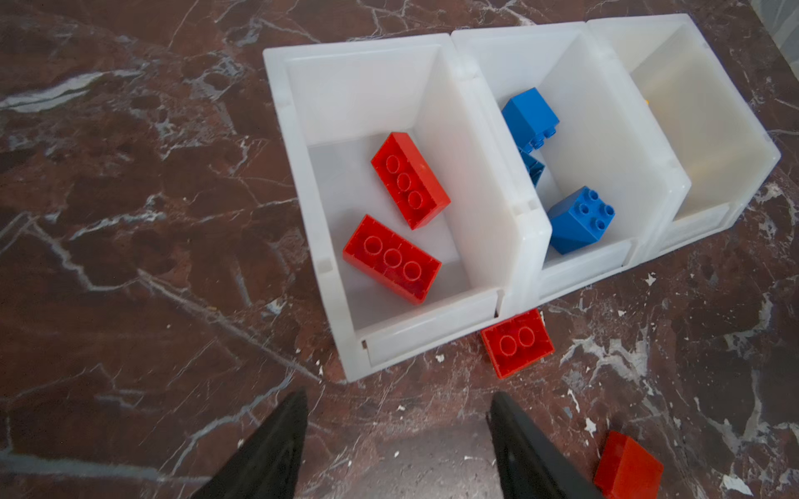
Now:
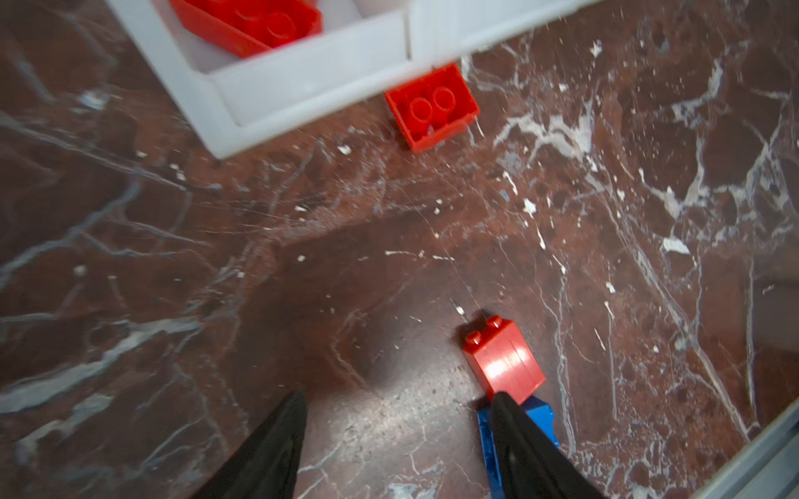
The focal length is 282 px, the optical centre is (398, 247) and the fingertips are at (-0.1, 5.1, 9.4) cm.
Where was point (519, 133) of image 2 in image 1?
[582, 353]
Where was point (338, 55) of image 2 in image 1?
[448, 320]
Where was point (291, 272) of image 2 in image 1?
[387, 467]
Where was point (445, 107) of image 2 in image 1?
[526, 344]
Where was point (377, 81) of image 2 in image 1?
[478, 330]
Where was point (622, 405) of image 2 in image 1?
out of view
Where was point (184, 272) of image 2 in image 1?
[310, 456]
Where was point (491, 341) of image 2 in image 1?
out of view
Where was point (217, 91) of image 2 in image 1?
[364, 344]
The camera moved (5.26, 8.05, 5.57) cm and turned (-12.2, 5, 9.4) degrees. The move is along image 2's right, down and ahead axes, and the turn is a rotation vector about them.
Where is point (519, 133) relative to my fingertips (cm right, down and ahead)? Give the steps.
Same point in image 1: (582, 353)
Lens distortion: small, but non-square pixels can throw off triangulation
Estimated depth ≈ 19.7 cm
Right of the camera ≈ 8.5 cm
Down from the camera ≈ -7.5 cm
From the fingertips = (right, down, depth) - fingertips = (8.5, -7.5, 19.7) - (-0.1, 5.1, 9.4) = (8.6, -12.6, 10.3) cm
Would the fingertips close on that exact spot? no
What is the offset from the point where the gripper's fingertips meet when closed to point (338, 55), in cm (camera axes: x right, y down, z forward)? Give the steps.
Same point in image 1: (448, 320)
Lens distortion: small, but non-square pixels can throw off triangulation
Estimated depth ≈ 12.7 cm
Right of the camera ≈ -2.7 cm
Down from the camera ≈ -8.1 cm
From the fingertips = (right, down, depth) - fingertips = (-2.7, -8.1, 12.7) - (-0.1, 5.1, 9.4) = (-2.6, -13.2, 3.3) cm
Would the fingertips close on that exact spot? no
